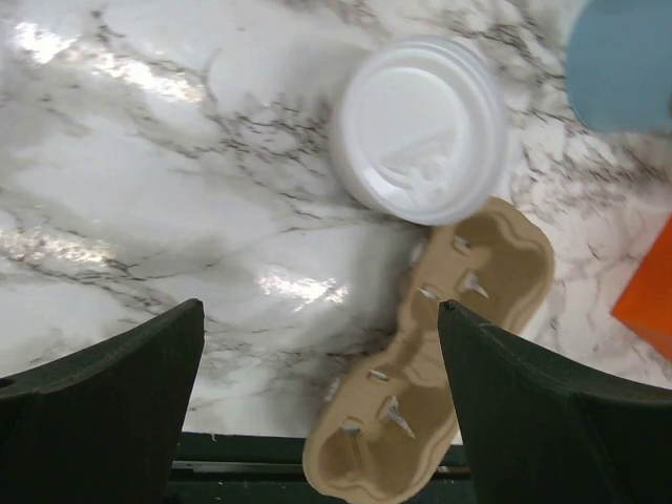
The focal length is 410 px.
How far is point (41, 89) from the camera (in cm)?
19.3
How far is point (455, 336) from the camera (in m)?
0.13
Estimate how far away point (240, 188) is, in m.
0.24
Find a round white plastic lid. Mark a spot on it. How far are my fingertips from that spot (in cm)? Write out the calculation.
Where the fingertips would meet: at (321, 308), depth ≈ 14.9 cm
Round white plastic lid: at (421, 137), depth ≈ 21.6 cm
Ahead = object depth - fingertip depth = 21.6 - 14.9 = 6.7 cm
Right of the fingertips ≈ 5.0 cm
Down from the fingertips ≈ -8.2 cm
Total distance = √(ahead² + right² + down²) = √(6.7² + 5.0² + (-8.2)²) = 11.7 cm
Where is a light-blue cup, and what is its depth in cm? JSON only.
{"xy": [620, 51], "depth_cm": 25.7}
